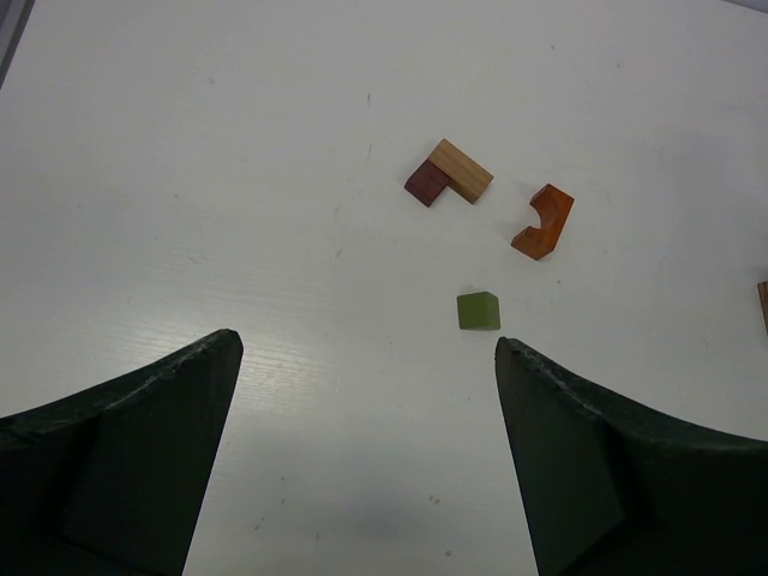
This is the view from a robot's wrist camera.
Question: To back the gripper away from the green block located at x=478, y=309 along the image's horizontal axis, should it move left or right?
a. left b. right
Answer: a

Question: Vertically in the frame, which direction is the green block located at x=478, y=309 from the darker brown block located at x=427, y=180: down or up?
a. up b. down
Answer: b

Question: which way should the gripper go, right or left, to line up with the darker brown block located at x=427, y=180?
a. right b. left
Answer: a

